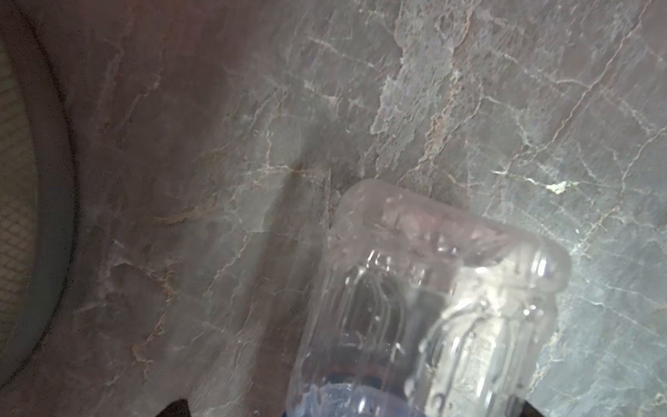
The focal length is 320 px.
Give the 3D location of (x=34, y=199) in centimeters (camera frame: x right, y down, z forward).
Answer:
(-10.1, -0.2, 11.3)

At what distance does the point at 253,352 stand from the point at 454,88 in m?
0.125

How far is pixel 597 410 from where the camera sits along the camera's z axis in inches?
4.77

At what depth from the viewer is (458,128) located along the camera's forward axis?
4.78 inches

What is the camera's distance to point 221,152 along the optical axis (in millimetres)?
128

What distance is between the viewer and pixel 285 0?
124mm

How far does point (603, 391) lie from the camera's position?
0.121m

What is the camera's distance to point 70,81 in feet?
0.429

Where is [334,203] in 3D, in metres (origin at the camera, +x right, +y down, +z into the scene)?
(0.001, -0.001, 0.125)

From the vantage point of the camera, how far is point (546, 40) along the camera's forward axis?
11.8 centimetres

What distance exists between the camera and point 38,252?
0.115 metres

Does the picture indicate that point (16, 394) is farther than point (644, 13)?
Yes

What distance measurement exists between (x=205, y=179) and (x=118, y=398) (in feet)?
0.314

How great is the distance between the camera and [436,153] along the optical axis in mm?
122

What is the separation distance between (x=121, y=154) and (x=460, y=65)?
0.438 ft

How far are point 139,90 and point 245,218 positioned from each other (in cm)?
6.0

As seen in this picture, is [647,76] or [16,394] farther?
[16,394]

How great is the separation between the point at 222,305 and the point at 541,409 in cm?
13.8

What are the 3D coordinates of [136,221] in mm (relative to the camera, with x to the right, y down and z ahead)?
(-79, 5, 131)
